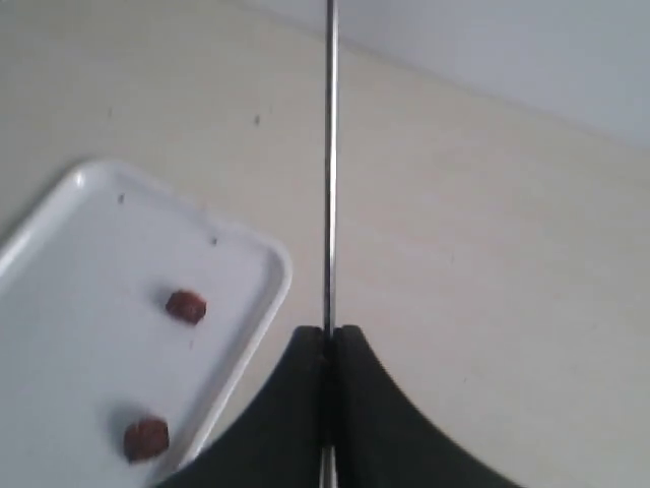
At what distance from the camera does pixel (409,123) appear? 0.434 meters
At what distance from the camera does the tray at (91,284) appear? 0.356 meters
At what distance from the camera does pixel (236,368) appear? 0.325 meters
